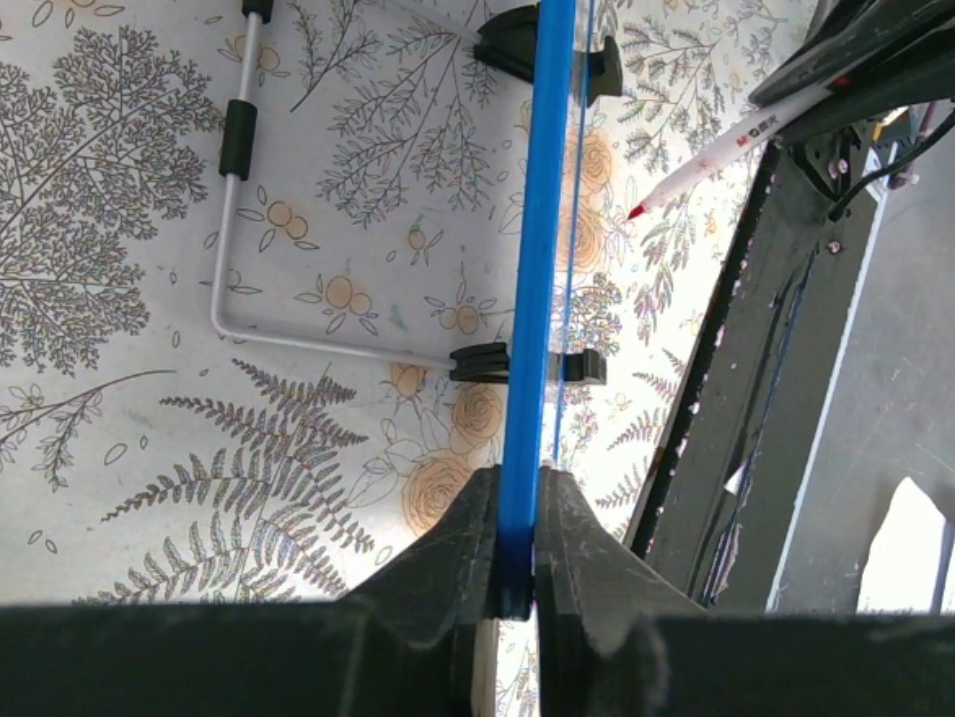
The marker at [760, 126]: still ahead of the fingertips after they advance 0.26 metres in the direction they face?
Nope

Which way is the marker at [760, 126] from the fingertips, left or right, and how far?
0.078 metres right

